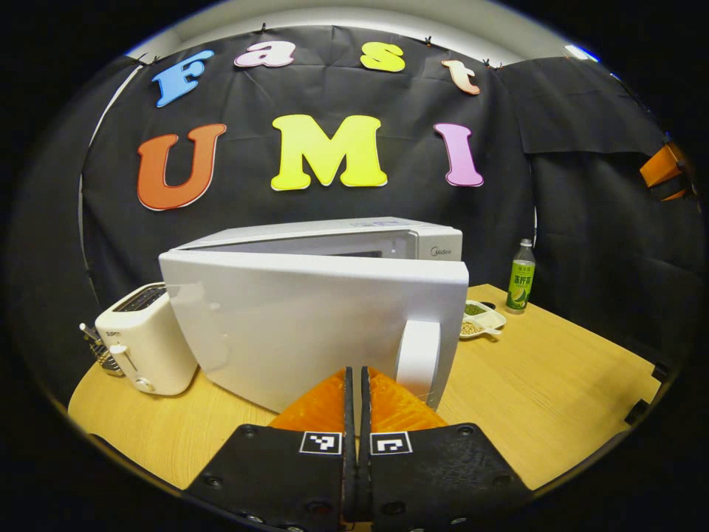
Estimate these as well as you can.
**Which one is closer to the lens, pixel x=377, y=280 or pixel x=500, y=345, in this image? Use a full sentence.**
Measured from the camera, the closer of pixel x=377, y=280 and pixel x=500, y=345 is pixel x=377, y=280.

**Please tell me the depth of pixel x=361, y=331 as seen from the camera. (Unit: inches) Tell me briefly.**
The camera's distance to pixel x=361, y=331 comes out to 5.9 inches.

**What distance is pixel x=186, y=147 from the camera at in inches? Use a full sentence.**
The estimated depth of pixel x=186, y=147 from the camera is 18.5 inches.

